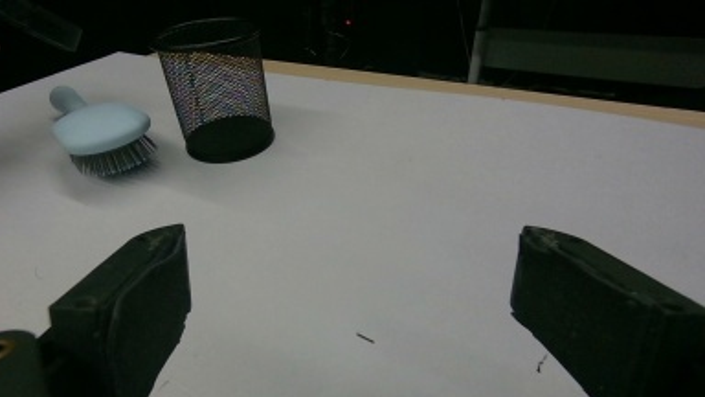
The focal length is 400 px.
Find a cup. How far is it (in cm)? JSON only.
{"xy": [208, 50], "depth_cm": 28.8}
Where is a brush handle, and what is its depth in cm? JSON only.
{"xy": [65, 98], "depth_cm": 41.9}
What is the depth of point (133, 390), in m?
0.068
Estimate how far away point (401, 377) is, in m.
0.183
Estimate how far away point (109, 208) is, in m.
0.306
